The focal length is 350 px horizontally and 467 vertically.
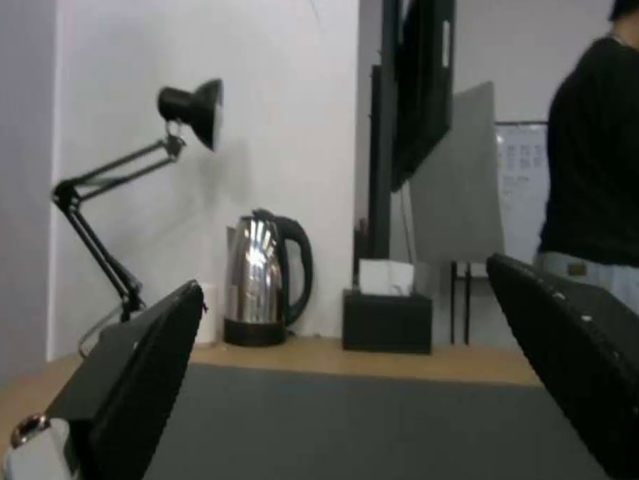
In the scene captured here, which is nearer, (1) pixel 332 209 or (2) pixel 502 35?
(1) pixel 332 209

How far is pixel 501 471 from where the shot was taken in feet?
1.096

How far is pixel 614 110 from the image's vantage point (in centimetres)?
104.9

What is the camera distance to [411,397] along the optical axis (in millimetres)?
508

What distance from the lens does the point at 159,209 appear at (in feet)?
2.980

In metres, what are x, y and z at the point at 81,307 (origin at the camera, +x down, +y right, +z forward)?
(0.138, -0.651, 0.921)

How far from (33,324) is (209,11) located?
30.08 inches

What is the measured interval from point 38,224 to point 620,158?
1670 millimetres

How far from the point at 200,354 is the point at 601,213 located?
125.0 centimetres

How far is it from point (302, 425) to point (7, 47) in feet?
3.144

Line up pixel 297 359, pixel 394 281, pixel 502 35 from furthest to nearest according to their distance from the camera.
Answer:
pixel 502 35 → pixel 394 281 → pixel 297 359

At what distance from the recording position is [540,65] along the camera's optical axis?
2.842m

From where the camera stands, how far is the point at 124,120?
919mm

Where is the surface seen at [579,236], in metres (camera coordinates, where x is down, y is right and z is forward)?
(-0.009, 0.863, 1.156)

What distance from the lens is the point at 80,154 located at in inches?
36.33

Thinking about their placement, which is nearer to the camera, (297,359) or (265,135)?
(297,359)

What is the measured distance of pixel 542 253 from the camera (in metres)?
1.287

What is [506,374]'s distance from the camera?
25.24 inches

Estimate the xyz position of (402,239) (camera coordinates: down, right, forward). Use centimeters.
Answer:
(-0.4, 66.2, 280.8)

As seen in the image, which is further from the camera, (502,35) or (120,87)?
(502,35)

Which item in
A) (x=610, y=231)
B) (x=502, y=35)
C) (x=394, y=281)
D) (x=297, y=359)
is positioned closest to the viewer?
(x=297, y=359)

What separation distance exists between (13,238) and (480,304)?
9.214 feet

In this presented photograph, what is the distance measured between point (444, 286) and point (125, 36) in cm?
257.1
